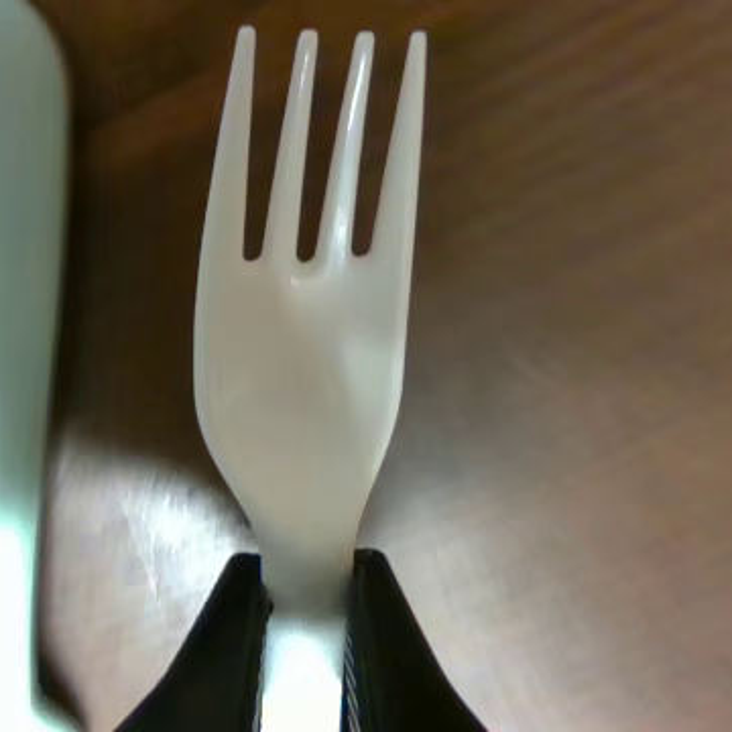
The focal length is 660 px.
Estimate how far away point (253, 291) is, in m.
0.088
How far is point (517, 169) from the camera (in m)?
0.086
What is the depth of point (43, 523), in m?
0.102
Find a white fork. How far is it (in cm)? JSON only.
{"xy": [299, 322], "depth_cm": 8.9}
